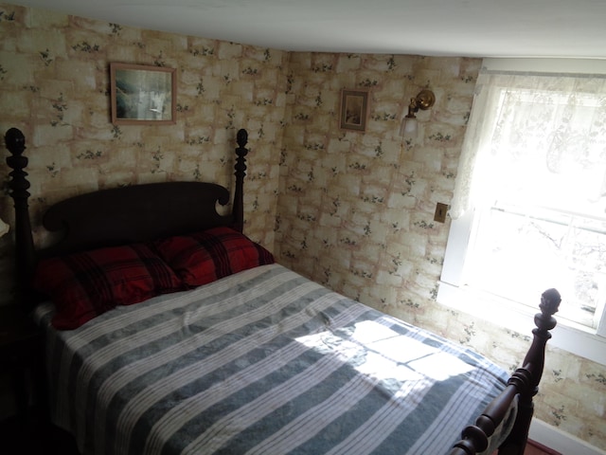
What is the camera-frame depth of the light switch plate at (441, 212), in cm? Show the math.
Edges: (443, 203), (438, 222)
Actual size across the view ≈ 13.4 cm
Apparent size = √((443 − 438)² + (222 − 203)²) = 20 px
Focal length ≈ 440 px
Depth = focal length × actual size / apparent size = 440 × 13.4 / 20 = 294.8 cm
